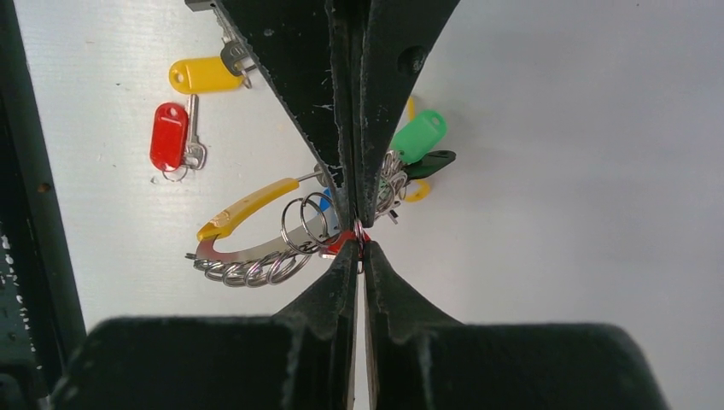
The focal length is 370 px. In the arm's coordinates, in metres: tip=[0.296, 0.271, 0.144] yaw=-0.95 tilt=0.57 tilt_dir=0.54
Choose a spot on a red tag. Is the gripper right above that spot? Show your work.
Red tag: pixel (172, 117)
Going straight down, the gripper lands at: (351, 170)
Error right in the picture ≈ -0.124 m
Error up in the picture ≈ 0.041 m
Picture right, in the arm's axes = (cos(yaw), sin(yaw)) = (cos(-0.95), sin(-0.95)) = (0.582, -0.813)
Picture up, in the arm's axes = (-sin(yaw), cos(yaw)) = (0.813, 0.582)
Move = error right · picture right + error up · picture up = -0.124 · (0.582, -0.813) + 0.041 · (0.813, 0.582) = (-0.039, 0.125) m
Goal = tip + move = (0.296, 0.271) + (-0.039, 0.125) = (0.257, 0.396) m
Distance to move = √((-0.039)² + 0.125²) = 0.131 m
Lined up (within 0.02 m)? 0.131 ≥ 0.02, so no
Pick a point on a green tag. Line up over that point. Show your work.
Green tag: pixel (423, 132)
Going straight down, the gripper lands at: (351, 170)
Error right in the picture ≈ 0.046 m
Error up in the picture ≈ 0.032 m
Picture right, in the arm's axes = (cos(yaw), sin(yaw)) = (cos(-0.95), sin(-0.95)) = (0.582, -0.813)
Picture up, in the arm's axes = (-sin(yaw), cos(yaw)) = (0.813, 0.582)
Move = error right · picture right + error up · picture up = 0.046 · (0.582, -0.813) + 0.032 · (0.813, 0.582) = (0.053, -0.019) m
Goal = tip + move = (0.296, 0.271) + (0.053, -0.019) = (0.349, 0.252) m
Distance to move = √(0.053² + (-0.019)²) = 0.056 m
Already lined up (within 0.02 m)? 0.056 ≥ 0.02, so no
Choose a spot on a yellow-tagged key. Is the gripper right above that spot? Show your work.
Yellow-tagged key: pixel (200, 76)
Going straight down, the gripper lands at: (351, 170)
Error right in the picture ≈ -0.101 m
Error up in the picture ≈ 0.069 m
Picture right, in the arm's axes = (cos(yaw), sin(yaw)) = (cos(-0.95), sin(-0.95)) = (0.582, -0.813)
Picture up, in the arm's axes = (-sin(yaw), cos(yaw)) = (0.813, 0.582)
Move = error right · picture right + error up · picture up = -0.101 · (0.582, -0.813) + 0.069 · (0.813, 0.582) = (-0.003, 0.122) m
Goal = tip + move = (0.296, 0.271) + (-0.003, 0.122) = (0.293, 0.393) m
Distance to move = √((-0.003)² + 0.122²) = 0.122 m
Lined up (within 0.02 m)? 0.122 ≥ 0.02, so no
